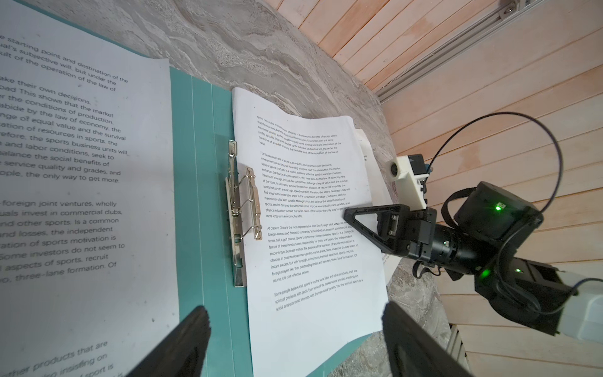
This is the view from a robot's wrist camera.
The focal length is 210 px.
Please report the left/right offset of the paper at (x=89, y=289) from the gripper. A rough figure will do. Reply in plain English.
5 inches to the left to line up with the paper at (x=89, y=289).
How distant is the metal clip at (x=239, y=272) from the gripper fingertips? A rough figure will do. Reply in plain English.
My estimate: 4 inches.
Need the left-right offset of the smooth teal folder at (x=202, y=102) wrt the fingertips. A rough figure will do. Reply in plain English.
Approximately 4 inches to the left.
